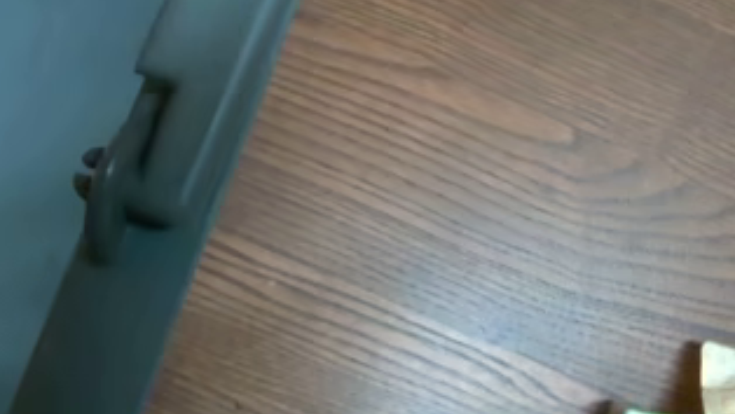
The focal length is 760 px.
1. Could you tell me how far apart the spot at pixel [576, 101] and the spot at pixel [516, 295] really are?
11.0 cm
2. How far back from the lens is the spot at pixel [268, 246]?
38.0 cm
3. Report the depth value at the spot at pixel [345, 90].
39.5 cm
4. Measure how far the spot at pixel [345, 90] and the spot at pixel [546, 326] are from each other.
15.9 cm
